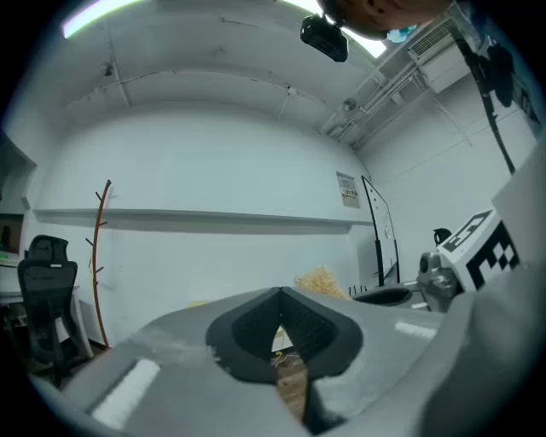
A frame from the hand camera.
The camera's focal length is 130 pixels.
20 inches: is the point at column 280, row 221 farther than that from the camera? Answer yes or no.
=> Yes
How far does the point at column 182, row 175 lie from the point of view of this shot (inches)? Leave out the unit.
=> 37.1
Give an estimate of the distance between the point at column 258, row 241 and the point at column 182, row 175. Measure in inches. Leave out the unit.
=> 35.5
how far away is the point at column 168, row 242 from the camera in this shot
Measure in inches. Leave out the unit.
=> 35.8
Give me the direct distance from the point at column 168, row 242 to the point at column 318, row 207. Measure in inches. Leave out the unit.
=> 57.7
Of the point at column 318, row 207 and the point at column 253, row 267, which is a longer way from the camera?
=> point at column 318, row 207
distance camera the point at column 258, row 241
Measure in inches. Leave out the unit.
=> 46.1
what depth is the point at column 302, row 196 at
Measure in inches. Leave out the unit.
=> 50.4
